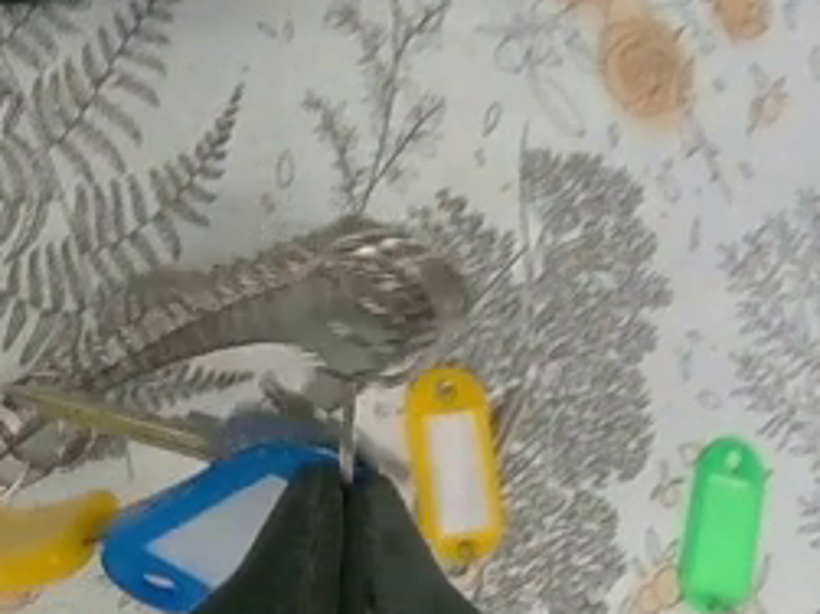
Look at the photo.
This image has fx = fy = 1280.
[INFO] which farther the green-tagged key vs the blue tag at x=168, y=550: The green-tagged key.
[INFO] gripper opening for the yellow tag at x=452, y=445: 2.1 cm.
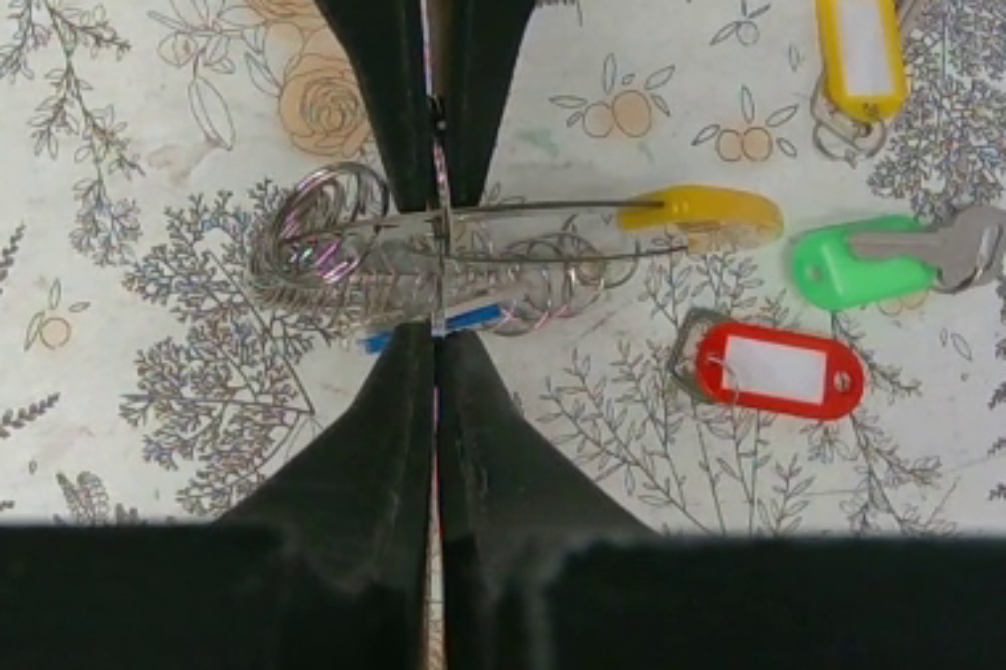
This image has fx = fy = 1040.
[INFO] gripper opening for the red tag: 2.2 cm.
